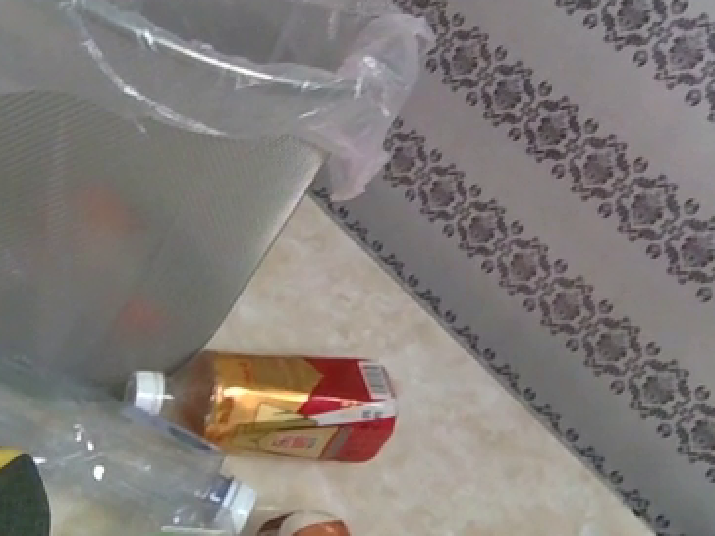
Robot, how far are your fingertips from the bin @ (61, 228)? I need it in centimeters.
It measures 37.3 cm.

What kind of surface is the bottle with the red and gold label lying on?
It is lying on a beige, mottled floor.

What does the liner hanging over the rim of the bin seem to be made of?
It seems to be made of thin, translucent plastic.

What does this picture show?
A bottle with a red and gold label lies on the floor near a clear plastic bottle and a grey mesh bin with a plastic liner, beside a patterned wall.

